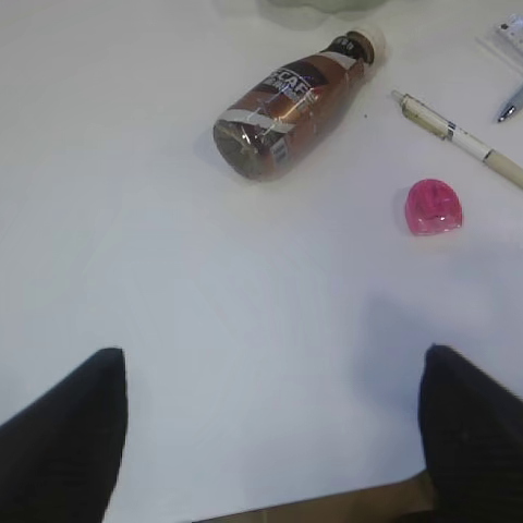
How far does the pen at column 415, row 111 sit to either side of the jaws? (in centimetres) 12.1 right
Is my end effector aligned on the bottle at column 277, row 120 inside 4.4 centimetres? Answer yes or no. yes
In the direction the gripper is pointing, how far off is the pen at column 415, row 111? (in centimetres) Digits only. 35.0
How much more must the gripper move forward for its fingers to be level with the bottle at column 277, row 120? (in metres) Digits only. 0.294
